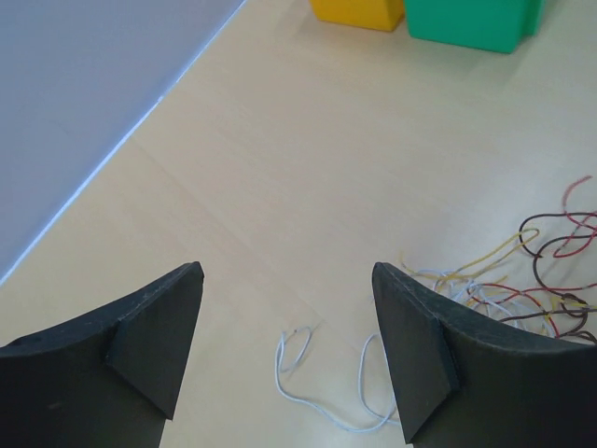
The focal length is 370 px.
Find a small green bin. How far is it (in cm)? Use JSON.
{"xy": [494, 25], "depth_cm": 30.7}
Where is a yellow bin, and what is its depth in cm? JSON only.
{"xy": [376, 14], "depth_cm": 36.8}
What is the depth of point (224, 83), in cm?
45.3
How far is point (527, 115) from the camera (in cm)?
30.2
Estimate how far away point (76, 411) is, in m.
0.068
